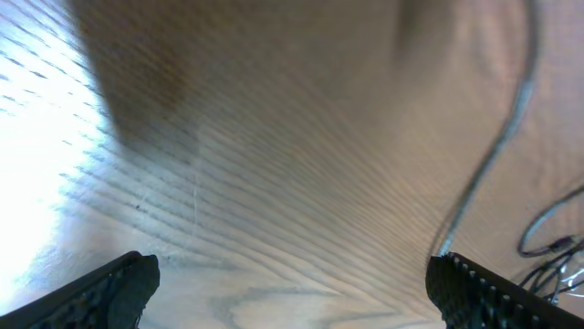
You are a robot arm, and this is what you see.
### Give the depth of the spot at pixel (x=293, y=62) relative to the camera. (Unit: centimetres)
12.7 centimetres

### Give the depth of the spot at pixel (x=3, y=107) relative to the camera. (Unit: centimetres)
9.9 centimetres

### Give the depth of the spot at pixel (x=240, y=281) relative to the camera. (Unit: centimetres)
19.3 centimetres

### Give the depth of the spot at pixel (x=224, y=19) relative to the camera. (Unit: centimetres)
10.9 centimetres

